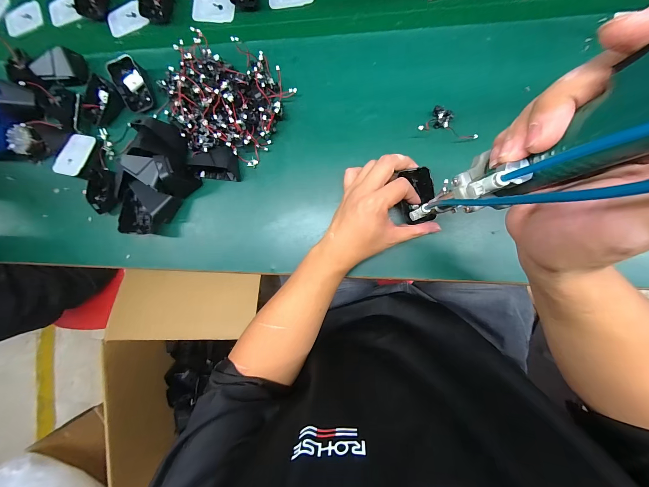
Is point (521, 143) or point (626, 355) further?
point (626, 355)

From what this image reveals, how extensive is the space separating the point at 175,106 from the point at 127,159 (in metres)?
0.099

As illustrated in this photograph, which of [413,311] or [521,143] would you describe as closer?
[521,143]

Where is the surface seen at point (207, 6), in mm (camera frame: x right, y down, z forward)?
(-178, -362, 417)

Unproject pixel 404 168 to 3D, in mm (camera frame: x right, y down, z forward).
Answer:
(100, -93, 338)

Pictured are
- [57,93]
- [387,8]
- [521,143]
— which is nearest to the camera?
[521,143]

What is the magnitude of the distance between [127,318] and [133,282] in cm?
8.4

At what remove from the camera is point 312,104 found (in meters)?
0.397

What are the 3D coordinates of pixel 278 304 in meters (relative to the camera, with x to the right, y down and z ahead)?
(-0.061, 0.081, 0.363)

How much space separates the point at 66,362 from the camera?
1226mm

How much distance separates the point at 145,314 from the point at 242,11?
63.8 centimetres

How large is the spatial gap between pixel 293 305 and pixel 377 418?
0.166 metres

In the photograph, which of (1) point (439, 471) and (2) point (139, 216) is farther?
(2) point (139, 216)

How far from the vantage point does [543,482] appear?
0.585 ft

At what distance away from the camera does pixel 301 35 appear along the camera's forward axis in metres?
0.395

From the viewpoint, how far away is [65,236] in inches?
19.69

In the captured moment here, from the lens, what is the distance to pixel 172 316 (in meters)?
0.680

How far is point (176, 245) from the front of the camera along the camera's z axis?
45.3 cm

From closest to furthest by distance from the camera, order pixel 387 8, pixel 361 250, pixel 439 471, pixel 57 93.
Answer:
pixel 439 471 → pixel 361 250 → pixel 387 8 → pixel 57 93

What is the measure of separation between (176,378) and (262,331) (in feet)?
1.876

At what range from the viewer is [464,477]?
172 millimetres

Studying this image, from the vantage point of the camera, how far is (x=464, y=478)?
0.563ft

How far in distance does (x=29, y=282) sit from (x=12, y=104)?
0.337 m
